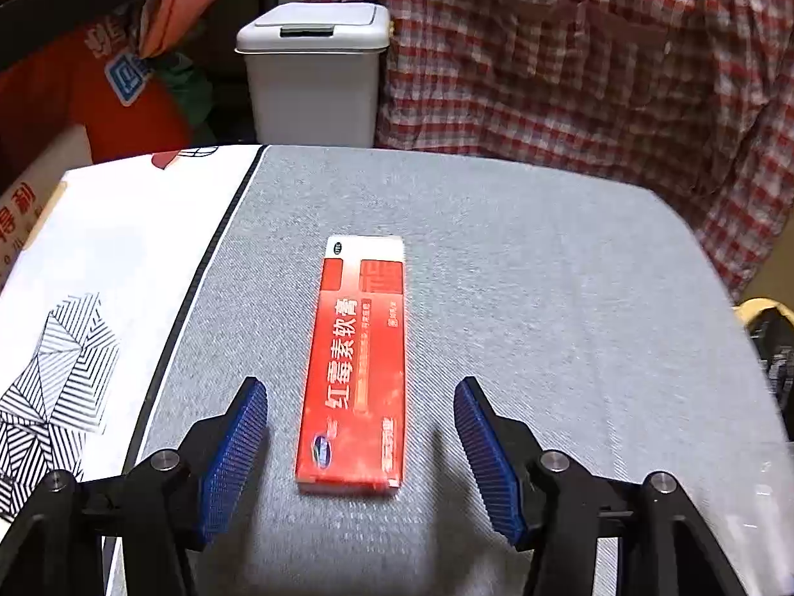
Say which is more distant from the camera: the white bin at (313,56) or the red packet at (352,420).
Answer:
the white bin
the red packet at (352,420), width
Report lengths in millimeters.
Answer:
around 33 mm
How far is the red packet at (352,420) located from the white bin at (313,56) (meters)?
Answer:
around 0.438 m
